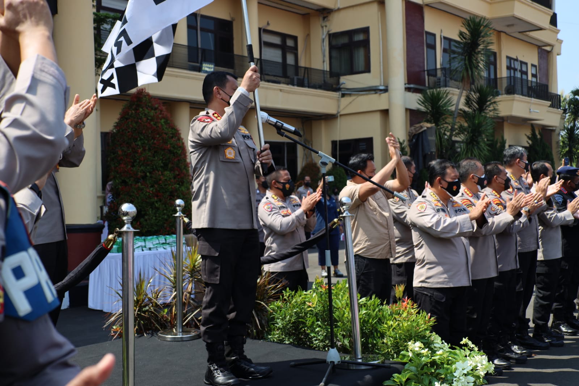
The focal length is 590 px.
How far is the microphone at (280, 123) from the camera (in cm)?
448.4
